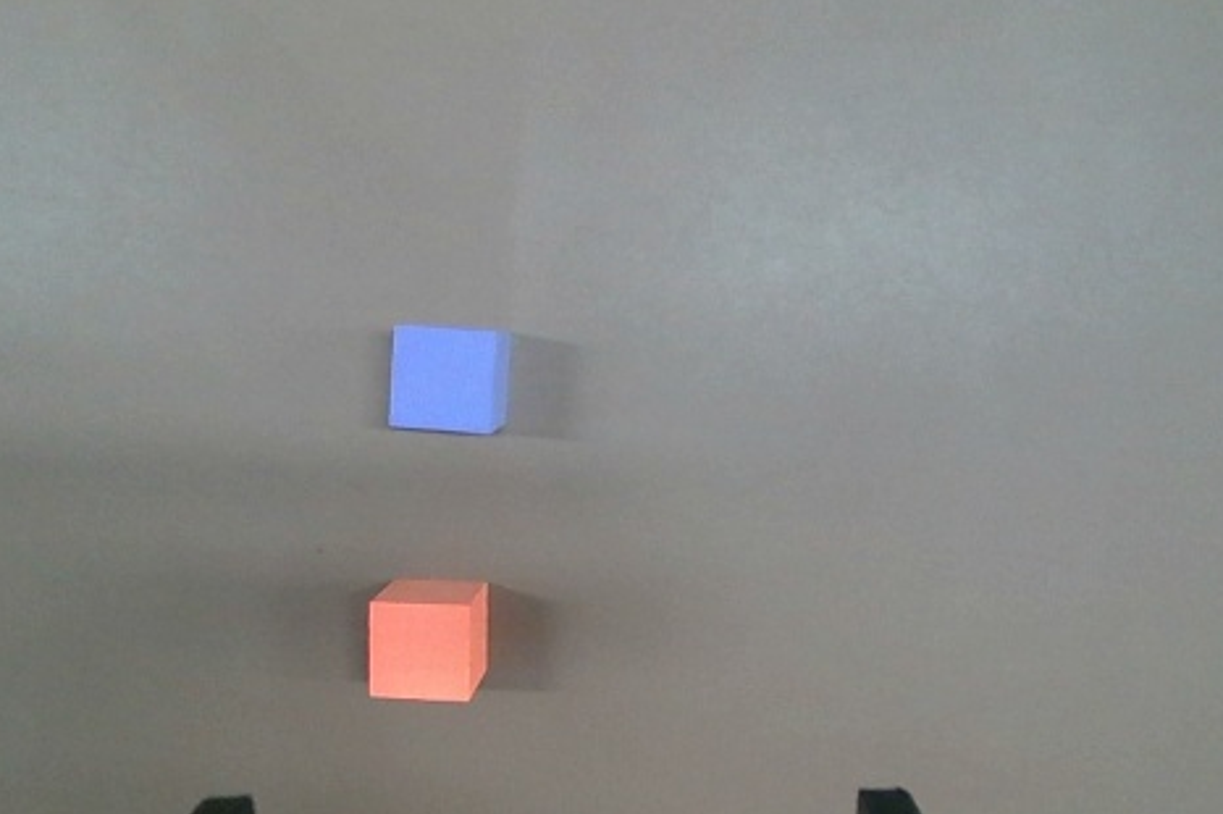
Query: Trimming the image upward from its lower edge, which of the blue block near (447, 368) or the orange block near (423, 621) is the last to be trimmed off?
Options: the blue block | the orange block
Result: the blue block
Query: To get rid of the orange block near (423, 621) with a single half-width crop, which side should I cut away, left or right?
Options: right | left
Result: left
